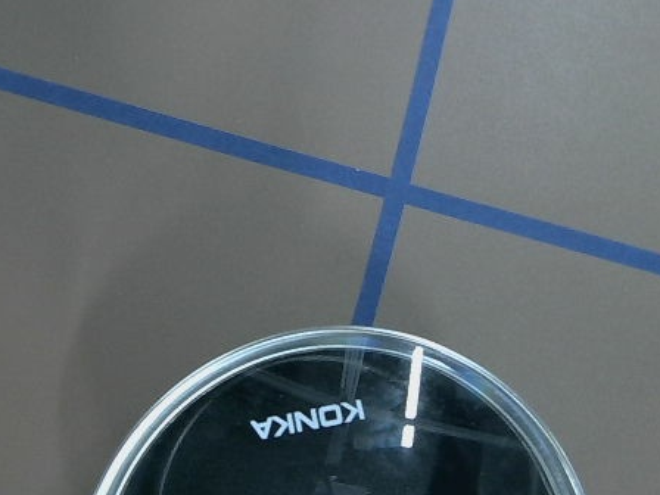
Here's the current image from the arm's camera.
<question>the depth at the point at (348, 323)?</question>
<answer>The point at (348, 323) lies at roughly 32.2cm from the camera.</answer>
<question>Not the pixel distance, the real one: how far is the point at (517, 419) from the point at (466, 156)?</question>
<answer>The distance of the point at (517, 419) from the point at (466, 156) is about 14.5cm.</answer>
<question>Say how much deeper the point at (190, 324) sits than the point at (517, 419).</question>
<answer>The distance from the camera to the point at (190, 324) exceeds that to the point at (517, 419) by 8.0cm.</answer>
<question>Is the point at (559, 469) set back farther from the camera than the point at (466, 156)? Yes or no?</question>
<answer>no</answer>
